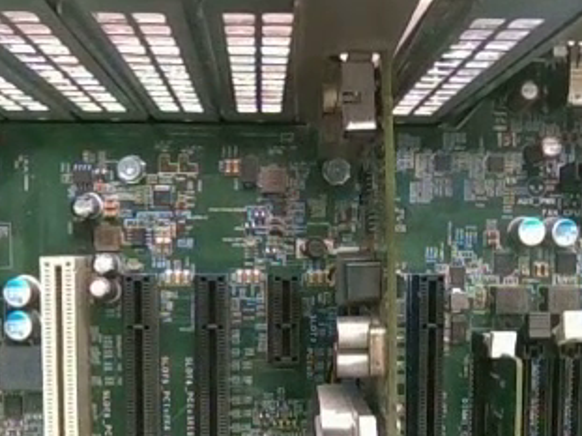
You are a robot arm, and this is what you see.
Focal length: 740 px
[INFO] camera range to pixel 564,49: 20 cm
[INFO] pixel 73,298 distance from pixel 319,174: 8 cm
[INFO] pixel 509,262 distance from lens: 22 cm
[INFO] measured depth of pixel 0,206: 21 cm
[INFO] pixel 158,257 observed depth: 21 cm
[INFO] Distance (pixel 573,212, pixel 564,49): 5 cm
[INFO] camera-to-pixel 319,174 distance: 22 cm
